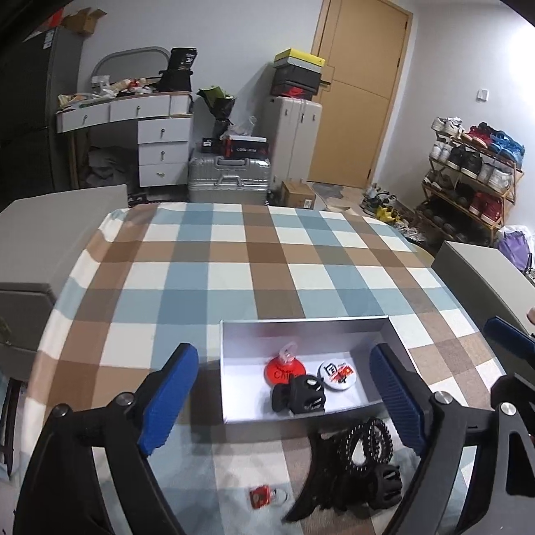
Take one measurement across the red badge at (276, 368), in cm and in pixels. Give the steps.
Real size ~ 3.9 cm
Opposite edges: (263, 376), (296, 358)
Apparent size = sqrt((296 - 263)**2 + (376 - 358)**2) = 38 px
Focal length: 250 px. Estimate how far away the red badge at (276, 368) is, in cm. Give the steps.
Distance = focal length * real size / apparent size = 250 * 3.9 / 38 = 25.7 cm
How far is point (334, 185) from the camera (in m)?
2.307
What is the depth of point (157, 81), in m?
1.143
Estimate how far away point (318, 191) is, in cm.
206.8
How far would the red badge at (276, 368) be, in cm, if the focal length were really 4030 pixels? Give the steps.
Distance = focal length * real size / apparent size = 4030 * 3.9 / 38 = 413.6 cm
